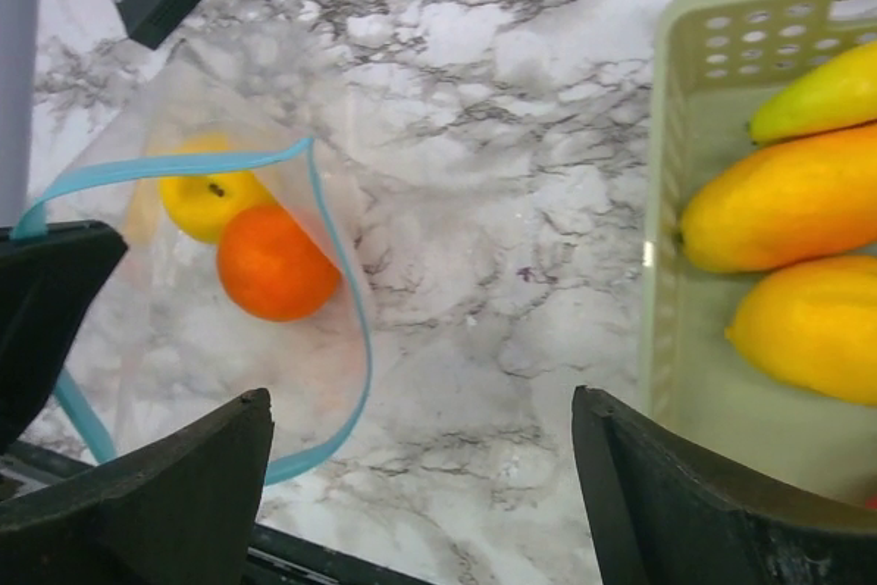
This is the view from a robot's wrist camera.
Which side of the yellow-orange round fruit at x=273, y=274 would you tap to send it toward the middle of the picture, left or right?
Left
On a centred gripper, which side is a bumper pad against the yellow-orange round fruit at x=273, y=274 least needed, left or right?
Right
